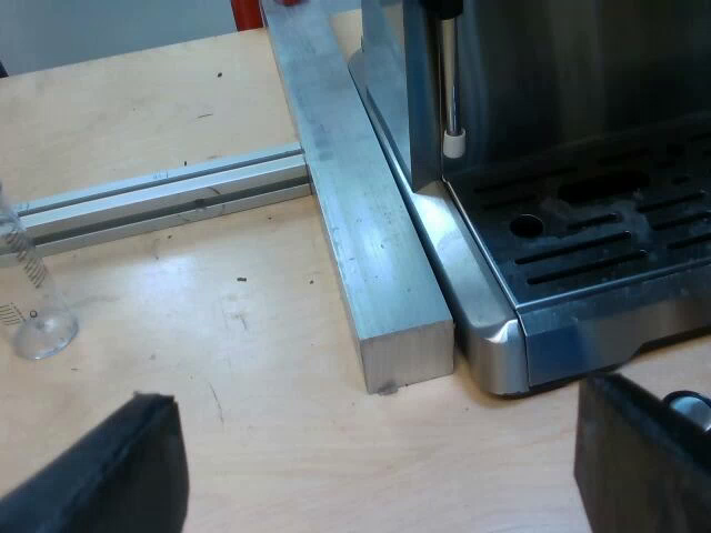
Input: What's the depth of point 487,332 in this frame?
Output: Point 487,332 appears at a camera distance of 341 mm.
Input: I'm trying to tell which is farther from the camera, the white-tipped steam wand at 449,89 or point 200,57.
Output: Out of the white-tipped steam wand at 449,89 and point 200,57, the one further from the camera is point 200,57.
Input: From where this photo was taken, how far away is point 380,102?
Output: Along the camera's viewing axis, point 380,102 is 479 mm out.
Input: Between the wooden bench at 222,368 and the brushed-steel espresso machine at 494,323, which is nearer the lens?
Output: When the brushed-steel espresso machine at 494,323 and the wooden bench at 222,368 are compared by distance to the camera, the closer is the brushed-steel espresso machine.
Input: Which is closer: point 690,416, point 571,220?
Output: Of point 690,416 and point 571,220, the one in front from the camera's view is point 690,416.
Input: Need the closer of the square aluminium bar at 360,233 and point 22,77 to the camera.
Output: Between the square aluminium bar at 360,233 and point 22,77, the lens is nearest to the square aluminium bar at 360,233.
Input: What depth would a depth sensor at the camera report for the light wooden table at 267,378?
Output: The distance from the camera to the light wooden table at 267,378 is 399 mm.
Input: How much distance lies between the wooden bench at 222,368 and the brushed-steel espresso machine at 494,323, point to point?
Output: From the wooden bench at 222,368 to the brushed-steel espresso machine at 494,323 it is 168 mm.
